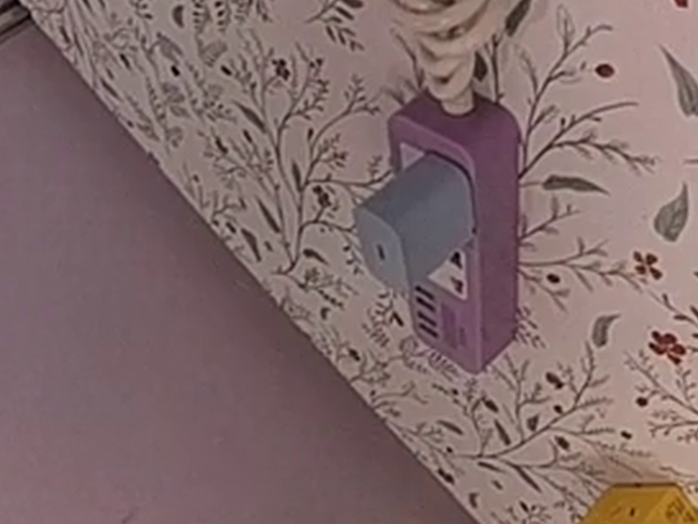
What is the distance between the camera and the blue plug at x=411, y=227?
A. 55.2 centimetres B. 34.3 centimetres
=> B. 34.3 centimetres
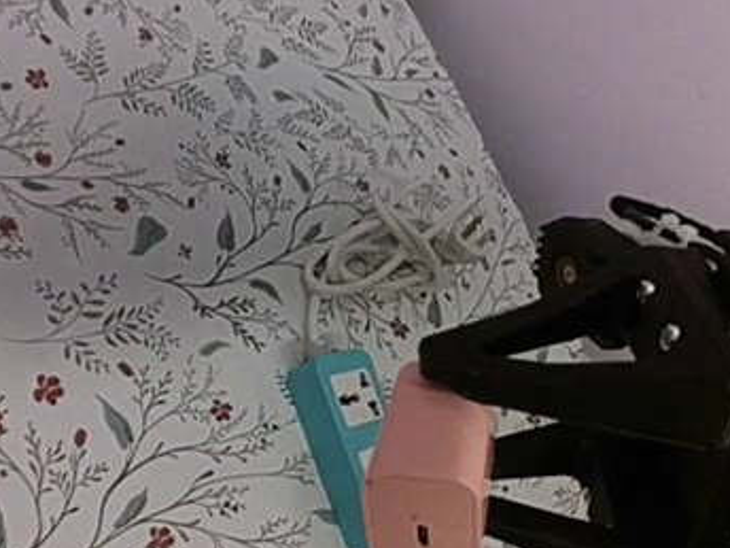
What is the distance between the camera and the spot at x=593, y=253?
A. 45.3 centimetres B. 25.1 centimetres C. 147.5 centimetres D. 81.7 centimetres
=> B. 25.1 centimetres
